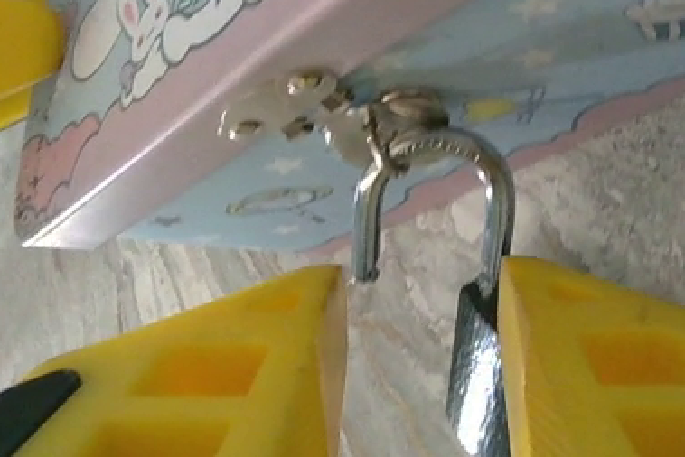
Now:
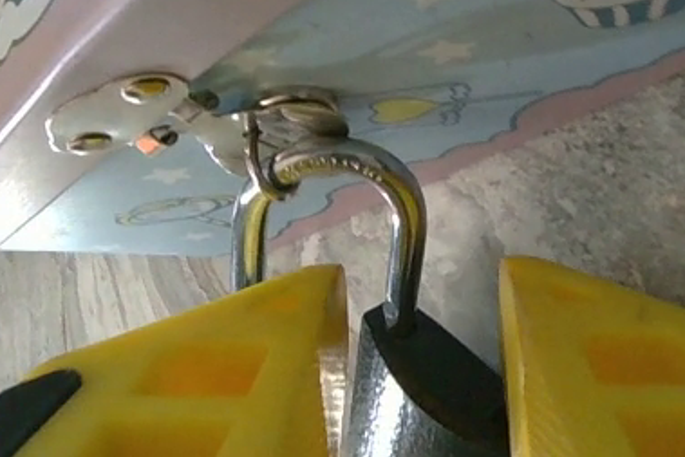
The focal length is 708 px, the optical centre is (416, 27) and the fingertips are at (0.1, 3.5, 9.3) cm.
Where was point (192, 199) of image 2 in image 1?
[295, 190]
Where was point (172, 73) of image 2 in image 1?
[330, 70]
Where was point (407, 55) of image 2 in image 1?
[505, 59]
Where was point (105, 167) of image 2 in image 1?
[245, 154]
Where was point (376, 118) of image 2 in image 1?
[466, 116]
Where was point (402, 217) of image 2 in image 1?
[497, 196]
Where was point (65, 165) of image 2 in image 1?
[217, 150]
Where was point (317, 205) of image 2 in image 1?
[398, 198]
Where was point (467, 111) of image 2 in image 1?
[539, 111]
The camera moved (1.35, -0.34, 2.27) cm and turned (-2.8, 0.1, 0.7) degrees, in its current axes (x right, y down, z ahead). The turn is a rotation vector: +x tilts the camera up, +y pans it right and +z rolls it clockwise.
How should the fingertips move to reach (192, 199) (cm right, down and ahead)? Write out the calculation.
In image 1: (295, 190)
Lens distortion: small
Without the rotation = (295, 190) rotated by (2.8, -0.1, -0.7) degrees = (297, 155)
Shift in x = 297 - 192 = 105 px
Pixels from centre = 297 - 416 = -119 px
Depth = (focal length * move right - pixels from centre * move ahead) / shift = (708 * 1.35 - (-119) * 2.27) / 105 = (955.8 - (-270.13)) / 105 = 1225.93 / 105 = 11.7 cm
Right of the camera = (x - centre x) * depth / focal length = (192 - 416) * 11.7 / 708 = -3.7 cm
Down from the camera = (y - centre y) * depth / focal length = (199 - 27) * 11.7 / 708 = 2.8 cm
From the fingertips = (right, down, depth) - fingertips = (-3.7, 2.8, 11.7) - (0.1, 3.5, 9.3) = (-3.8, -0.7, 2.4) cm
Would closing now pinch that exact spot? no
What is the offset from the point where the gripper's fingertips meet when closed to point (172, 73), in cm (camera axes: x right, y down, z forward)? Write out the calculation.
In image 1: (330, 70)
Lens distortion: small
Without the rotation = (330, 70) rotated by (2.8, -0.1, -0.7) degrees = (329, 36)
Shift in x = 329 - 172 = 157 px
Pixels from centre = 329 - 416 = -87 px
Depth = (focal length * move right - pixels from centre * move ahead) / shift = (708 * 1.35 - (-87) * 2.27) / 157 = (955.8 - (-197.49)) / 157 = 1153.29 / 157 = 7.3 cm
Right of the camera = (x - centre x) * depth / focal length = (172 - 416) * 7.3 / 708 = -2.5 cm
Down from the camera = (y - centre y) * depth / focal length = (73 - 27) * 7.3 / 708 = 0.5 cm
From the fingertips = (right, down, depth) - fingertips = (-2.5, 0.5, 7.3) - (0.1, 3.5, 9.3) = (-2.6, -3.0, -2.0) cm
Would closing now pinch that exact spot? no
